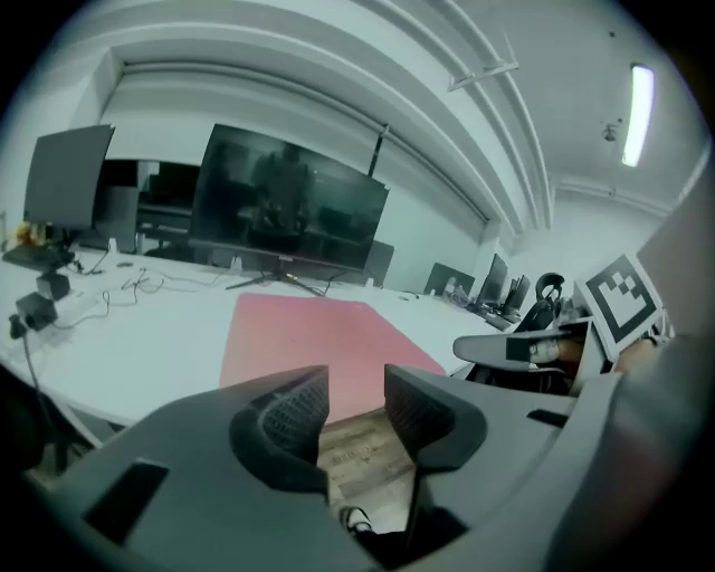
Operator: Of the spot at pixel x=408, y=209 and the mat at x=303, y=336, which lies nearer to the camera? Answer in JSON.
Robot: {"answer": "mat at x=303, y=336"}
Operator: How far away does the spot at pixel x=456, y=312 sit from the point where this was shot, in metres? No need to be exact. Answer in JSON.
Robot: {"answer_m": 1.01}
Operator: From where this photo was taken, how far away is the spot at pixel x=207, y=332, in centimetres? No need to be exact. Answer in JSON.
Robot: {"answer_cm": 25}
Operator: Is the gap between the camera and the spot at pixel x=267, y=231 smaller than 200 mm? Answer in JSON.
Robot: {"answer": false}
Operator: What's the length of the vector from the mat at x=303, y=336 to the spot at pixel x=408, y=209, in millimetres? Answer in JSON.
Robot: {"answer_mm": 1251}
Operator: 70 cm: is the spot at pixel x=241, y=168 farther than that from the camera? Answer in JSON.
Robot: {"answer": false}
